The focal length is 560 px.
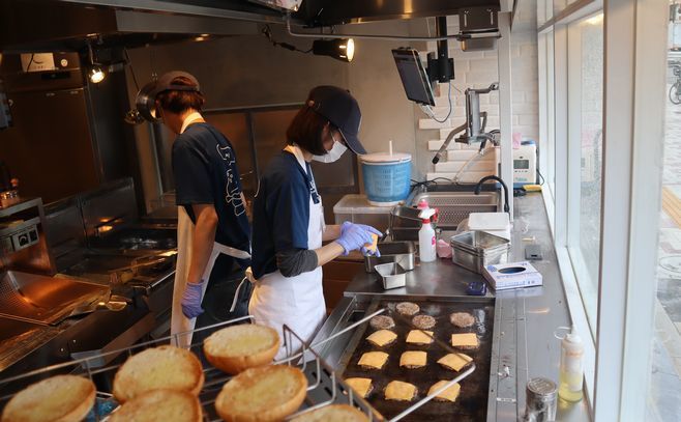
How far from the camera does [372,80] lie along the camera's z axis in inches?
157

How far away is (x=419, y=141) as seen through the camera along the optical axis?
4023 mm

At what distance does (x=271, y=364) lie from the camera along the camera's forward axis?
98 cm

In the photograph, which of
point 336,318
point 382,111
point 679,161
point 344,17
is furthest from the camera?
point 382,111

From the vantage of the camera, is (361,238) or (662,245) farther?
(361,238)

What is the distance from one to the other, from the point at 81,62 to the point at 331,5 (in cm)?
208

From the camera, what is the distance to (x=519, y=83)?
396cm

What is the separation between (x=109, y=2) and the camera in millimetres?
1391

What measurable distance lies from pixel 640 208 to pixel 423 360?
765mm

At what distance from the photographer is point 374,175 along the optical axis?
11.7ft

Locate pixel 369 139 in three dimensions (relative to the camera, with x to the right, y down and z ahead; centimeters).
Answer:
(22, -53, 410)

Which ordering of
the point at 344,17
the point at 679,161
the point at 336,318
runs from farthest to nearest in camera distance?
the point at 344,17 > the point at 336,318 > the point at 679,161

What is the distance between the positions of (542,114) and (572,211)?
4.76ft

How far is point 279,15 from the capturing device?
2.44 meters

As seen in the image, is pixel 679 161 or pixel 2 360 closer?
pixel 679 161

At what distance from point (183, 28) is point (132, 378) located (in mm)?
1823

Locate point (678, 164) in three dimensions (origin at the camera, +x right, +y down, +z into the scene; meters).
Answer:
(0.70, -0.10, 1.15)

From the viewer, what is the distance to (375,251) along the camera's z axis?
2.37 m

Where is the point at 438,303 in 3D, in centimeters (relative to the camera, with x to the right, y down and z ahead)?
(38, 35, 214)

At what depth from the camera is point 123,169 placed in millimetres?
4586

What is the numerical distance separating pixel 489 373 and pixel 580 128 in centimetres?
162

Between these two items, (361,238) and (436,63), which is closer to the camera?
(361,238)

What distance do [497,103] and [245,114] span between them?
6.22ft
